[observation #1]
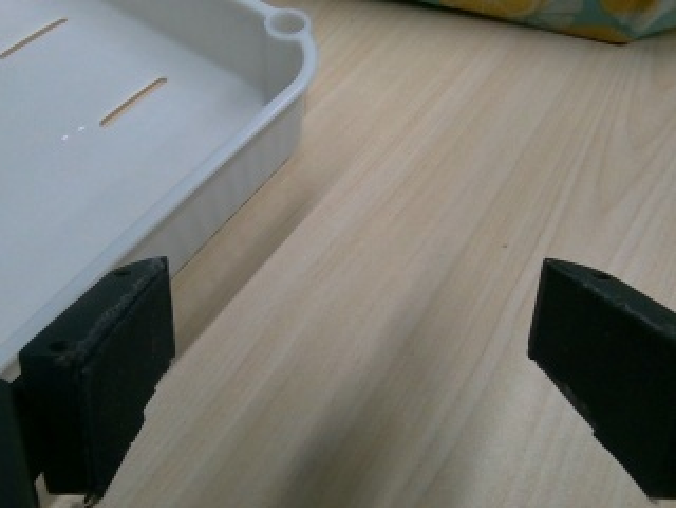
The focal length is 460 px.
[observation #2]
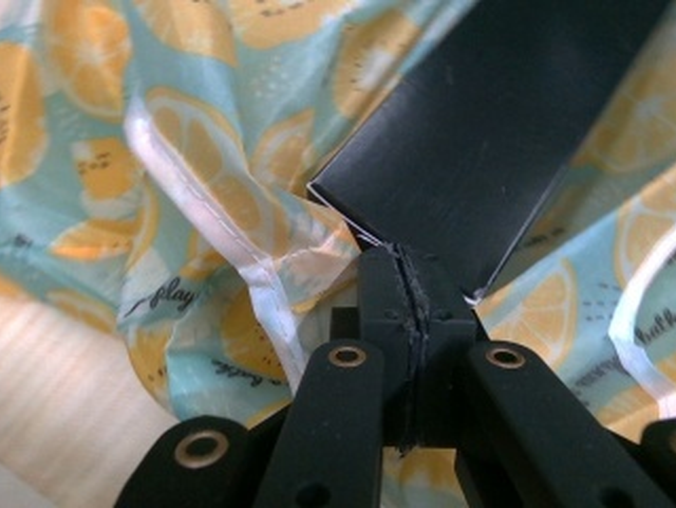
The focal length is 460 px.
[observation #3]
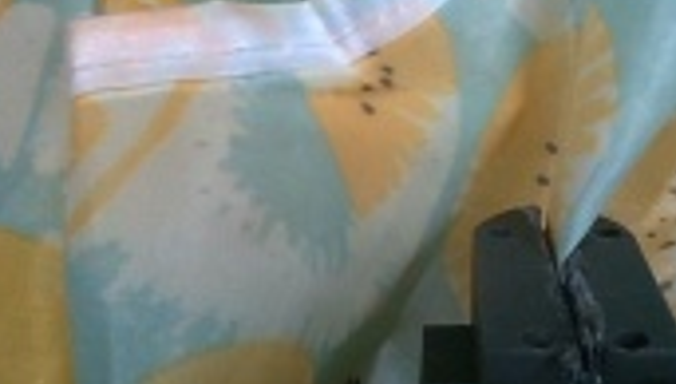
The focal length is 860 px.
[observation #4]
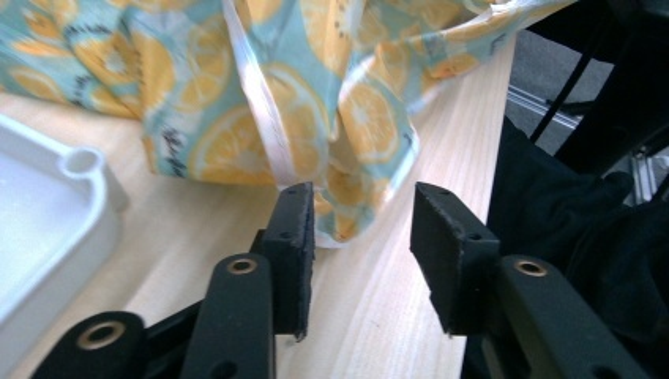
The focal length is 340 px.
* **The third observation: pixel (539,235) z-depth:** 3.7 inches
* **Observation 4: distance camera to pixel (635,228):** 9.9 inches
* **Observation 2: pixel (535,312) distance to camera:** 5.3 inches
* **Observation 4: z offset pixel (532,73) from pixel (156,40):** 54.0 inches
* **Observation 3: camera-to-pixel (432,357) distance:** 3.5 inches
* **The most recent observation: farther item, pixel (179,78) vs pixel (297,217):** Pixel (179,78)
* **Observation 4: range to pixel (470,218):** 3.2 inches
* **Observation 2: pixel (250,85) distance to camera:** 6.5 inches
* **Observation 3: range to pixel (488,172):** 4.0 inches
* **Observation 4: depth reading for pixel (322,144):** 5.1 inches
